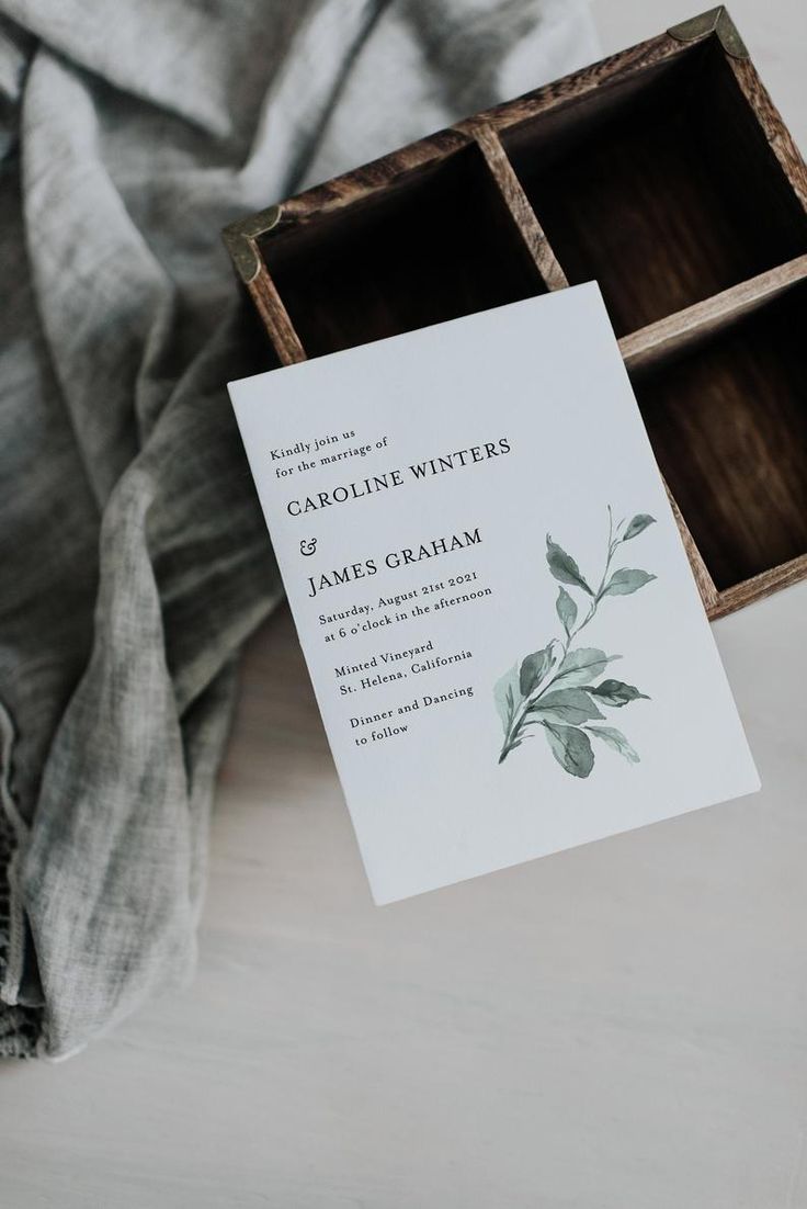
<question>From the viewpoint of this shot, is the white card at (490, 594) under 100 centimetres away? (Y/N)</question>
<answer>Y.</answer>
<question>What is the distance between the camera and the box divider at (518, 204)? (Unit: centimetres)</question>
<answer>55.1</answer>
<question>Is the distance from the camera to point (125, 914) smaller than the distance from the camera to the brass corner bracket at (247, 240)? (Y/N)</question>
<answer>N.</answer>
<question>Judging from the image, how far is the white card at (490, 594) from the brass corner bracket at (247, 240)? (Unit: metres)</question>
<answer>0.147</answer>
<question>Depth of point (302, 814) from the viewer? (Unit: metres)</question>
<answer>0.688</answer>
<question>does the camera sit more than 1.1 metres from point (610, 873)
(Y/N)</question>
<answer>N.</answer>
